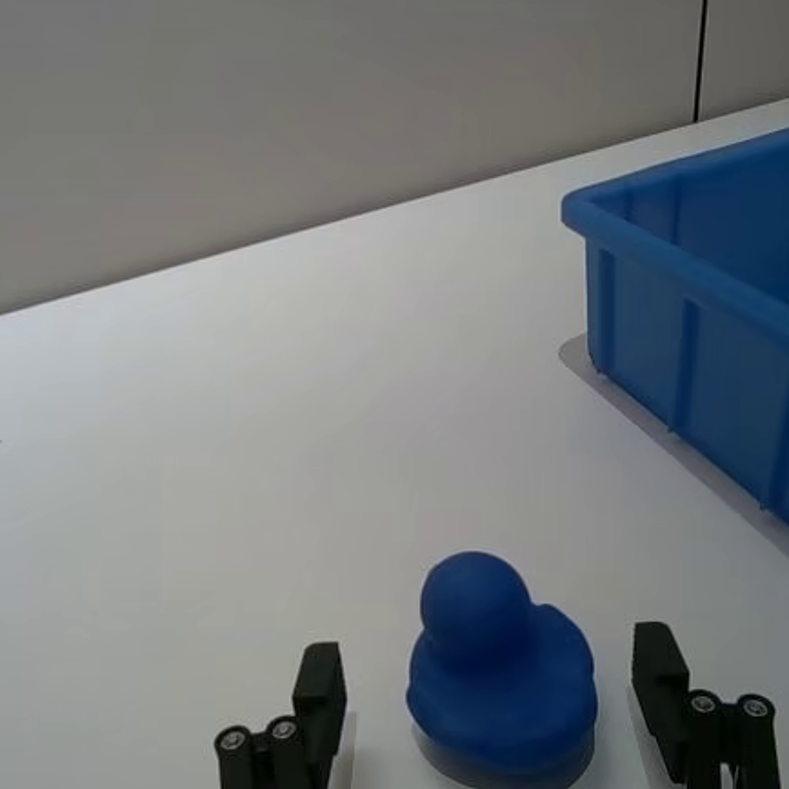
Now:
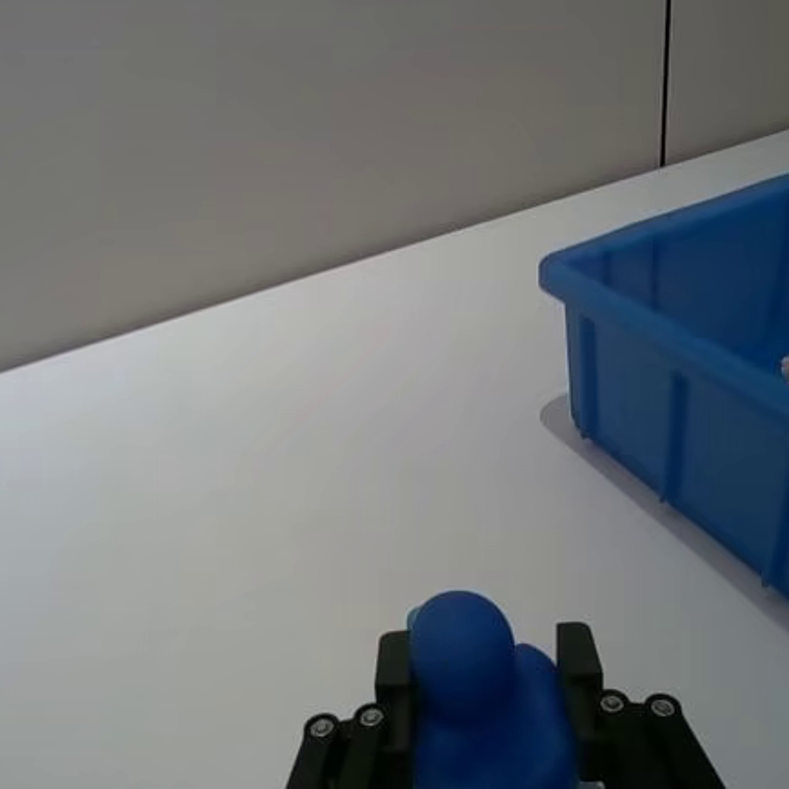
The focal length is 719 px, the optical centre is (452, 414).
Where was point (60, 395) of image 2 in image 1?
[100, 322]
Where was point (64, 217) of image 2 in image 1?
[105, 151]
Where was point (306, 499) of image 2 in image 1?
[331, 420]
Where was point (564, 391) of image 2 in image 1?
[581, 332]
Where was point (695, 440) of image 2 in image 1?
[704, 369]
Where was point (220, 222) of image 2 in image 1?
[254, 162]
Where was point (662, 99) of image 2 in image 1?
[697, 51]
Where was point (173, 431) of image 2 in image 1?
[206, 357]
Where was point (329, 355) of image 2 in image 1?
[357, 291]
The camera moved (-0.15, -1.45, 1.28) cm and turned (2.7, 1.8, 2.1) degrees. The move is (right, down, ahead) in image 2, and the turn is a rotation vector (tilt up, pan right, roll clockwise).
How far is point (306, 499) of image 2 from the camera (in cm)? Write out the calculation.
In image 1: (331, 420)
Lens distortion: small
With the camera's turn undone = (331, 420) rotated by (-2.7, -1.8, -2.1) degrees = (308, 459)
Parallax in y = 459 - 499 = -40 px
Pixels from centre = 459 - 414 = 45 px
Depth = (focal length * move down - pixels from centre * move ahead) / parallax = (719 * (-1.45) - 45 * 1.28) / (-40) = (-1042.55 - 57.6) / (-40) = -1100.15 / (-40) = 27.5 cm
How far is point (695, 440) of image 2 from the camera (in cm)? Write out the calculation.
In image 1: (704, 369)
Lens distortion: small
With the camera's turn undone = (704, 369) rotated by (-2.7, -1.8, -2.1) degrees = (677, 395)
Parallax in y = 395 - 440 = -45 px
Pixels from centre = 395 - 414 = -19 px
Depth = (focal length * move down - pixels from centre * move ahead) / parallax = (719 * (-1.45) - (-19) * 1.28) / (-45) = (-1042.55 - (-24.32)) / (-45) = -1018.23 / (-45) = 22.6 cm
